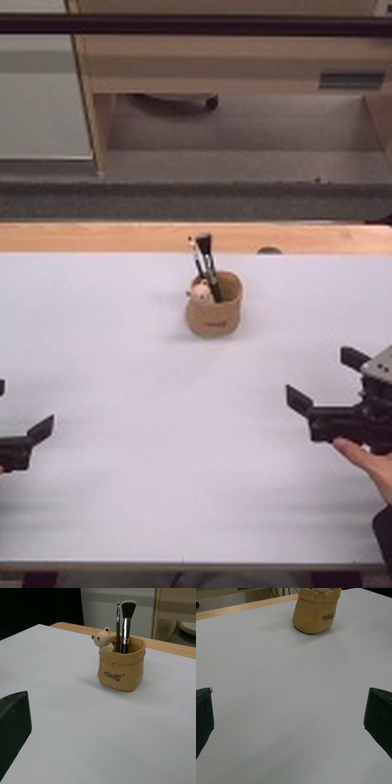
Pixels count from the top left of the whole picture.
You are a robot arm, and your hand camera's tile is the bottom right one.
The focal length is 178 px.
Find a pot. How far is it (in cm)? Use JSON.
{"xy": [315, 613], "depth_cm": 31.8}
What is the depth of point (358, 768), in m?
0.16
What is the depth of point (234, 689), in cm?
23.1
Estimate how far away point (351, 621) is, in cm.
40.0
